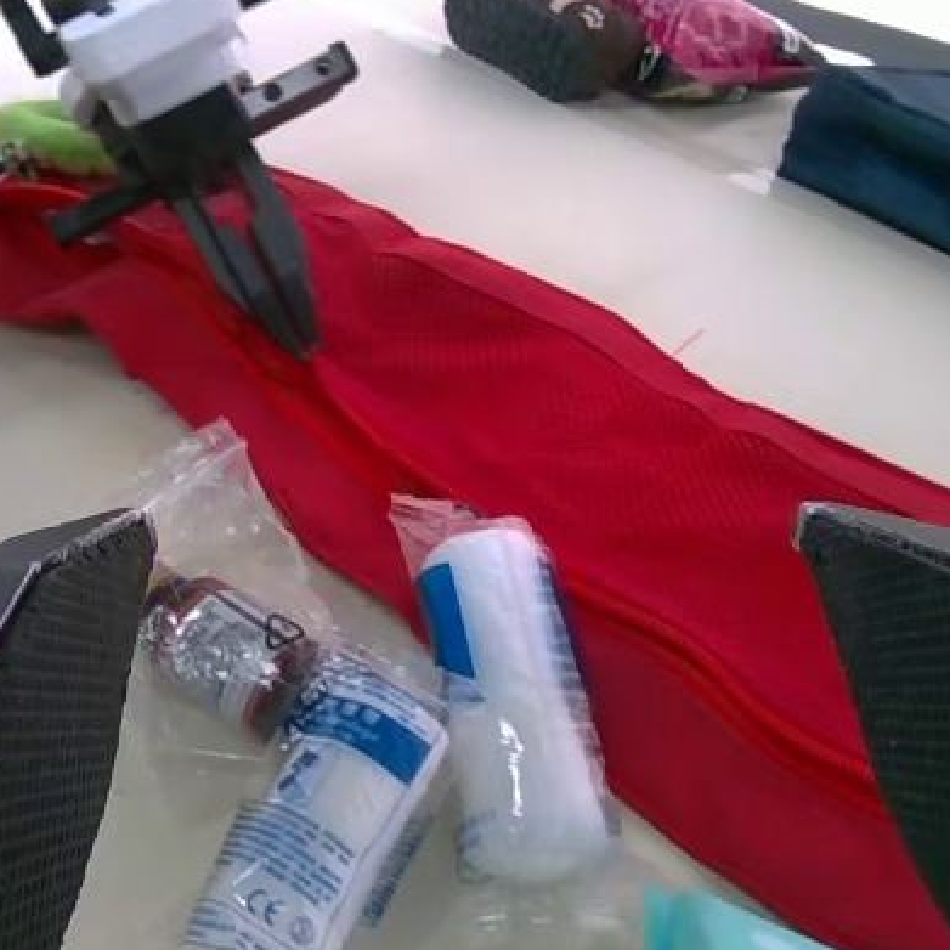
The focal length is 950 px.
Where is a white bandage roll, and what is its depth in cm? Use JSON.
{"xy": [535, 822], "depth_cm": 21.5}
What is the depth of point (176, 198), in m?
0.33
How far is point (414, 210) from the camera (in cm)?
47.3
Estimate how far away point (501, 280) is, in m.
0.38
